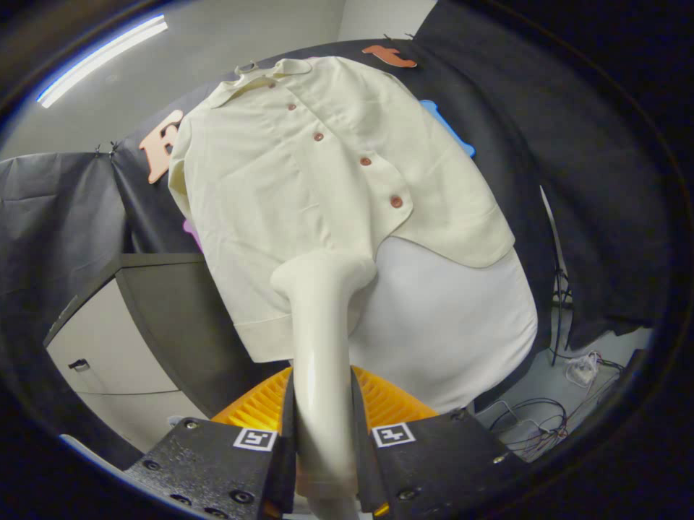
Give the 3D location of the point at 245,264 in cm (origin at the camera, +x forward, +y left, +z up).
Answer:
(27.4, 12.5, -0.6)

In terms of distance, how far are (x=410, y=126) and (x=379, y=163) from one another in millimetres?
99

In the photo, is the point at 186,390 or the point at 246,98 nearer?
the point at 186,390

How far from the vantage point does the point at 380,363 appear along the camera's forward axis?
9.96 inches

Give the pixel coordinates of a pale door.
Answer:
(110, 347)

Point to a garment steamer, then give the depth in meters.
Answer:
(319, 361), 0.118 meters

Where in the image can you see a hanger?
(246, 68)

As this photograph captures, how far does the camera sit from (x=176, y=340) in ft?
0.597

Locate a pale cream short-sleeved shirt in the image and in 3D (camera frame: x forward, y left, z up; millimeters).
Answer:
[290, 181], at (287, 71, 118)

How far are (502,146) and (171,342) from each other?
3.242 ft

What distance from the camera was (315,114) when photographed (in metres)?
0.297

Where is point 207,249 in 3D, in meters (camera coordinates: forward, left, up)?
(0.280, 0.186, 0.018)

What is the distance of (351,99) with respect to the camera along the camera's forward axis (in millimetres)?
298

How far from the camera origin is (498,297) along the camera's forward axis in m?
0.252

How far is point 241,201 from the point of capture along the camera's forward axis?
28.6 cm

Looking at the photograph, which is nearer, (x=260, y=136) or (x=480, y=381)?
(x=480, y=381)

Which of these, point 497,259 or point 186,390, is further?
point 497,259

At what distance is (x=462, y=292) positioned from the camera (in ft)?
0.844

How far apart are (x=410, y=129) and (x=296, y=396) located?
370 mm

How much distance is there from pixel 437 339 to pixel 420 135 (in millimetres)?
310

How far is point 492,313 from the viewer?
0.250 meters
